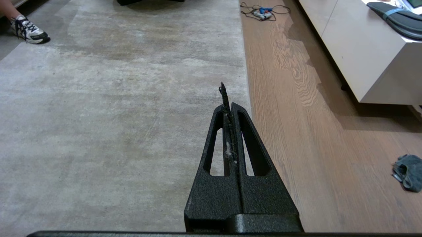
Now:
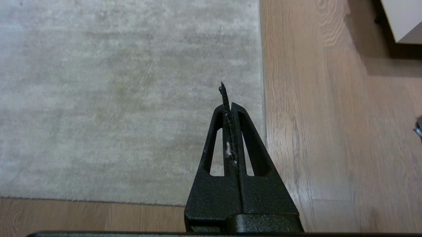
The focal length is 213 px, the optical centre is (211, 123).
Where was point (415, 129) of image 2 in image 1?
[393, 174]
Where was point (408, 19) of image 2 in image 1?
[362, 86]
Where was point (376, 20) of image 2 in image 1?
[342, 88]
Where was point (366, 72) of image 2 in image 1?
[341, 127]
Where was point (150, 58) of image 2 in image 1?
[156, 115]
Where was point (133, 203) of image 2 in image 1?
out of view
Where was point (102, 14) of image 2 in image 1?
[118, 81]
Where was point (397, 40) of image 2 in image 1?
[359, 101]
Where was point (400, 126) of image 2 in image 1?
[379, 172]
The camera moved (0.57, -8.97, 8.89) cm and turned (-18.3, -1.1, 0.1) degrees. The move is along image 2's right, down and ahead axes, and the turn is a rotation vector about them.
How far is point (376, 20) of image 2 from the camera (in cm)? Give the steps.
Same point in image 1: (342, 88)
Lens distortion: small
Corrected for the turn = (342, 88) rotated by (18.3, 1.1, -0.1) degrees = (363, 10)
Disparity in x = 363 − 376 = -13 px
Pixels from centre = 363 − 211 = 152 px
Depth = (focal length × move right − pixels from centre × move ahead) / disparity = (213 × 0.57 − 152 × 8.89) / (-13) = (121.41 − 1351.28) / (-13) = -1229.87 / (-13) = 94.6 cm
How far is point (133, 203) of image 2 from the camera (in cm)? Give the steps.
Same point in image 1: out of view, so can't triangulate
Estimated depth ≈ 66.0 cm
